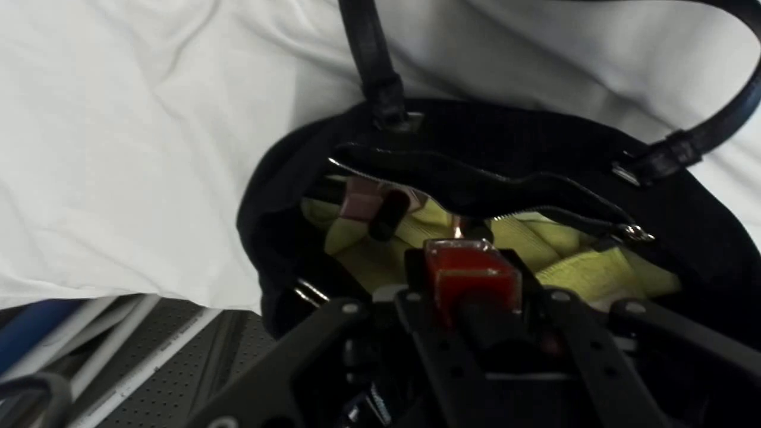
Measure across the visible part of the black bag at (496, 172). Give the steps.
Real span ≈ 22.5 cm
Opposite edges: (258, 166), (693, 177)
Span in the image = √((693 − 258)² + (177 − 166)²) = 435 px
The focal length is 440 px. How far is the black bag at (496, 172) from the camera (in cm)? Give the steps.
Distance from the camera = focal length × real span ÷ span in the image = 440 × 22.5 ÷ 435 = 22.8 cm
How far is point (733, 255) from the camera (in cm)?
22.5
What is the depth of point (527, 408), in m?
0.087
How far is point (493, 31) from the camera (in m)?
0.279
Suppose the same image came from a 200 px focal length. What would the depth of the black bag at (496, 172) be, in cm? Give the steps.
Distance from the camera = focal length × real span ÷ span in the image = 200 × 22.5 ÷ 435 = 10.3 cm
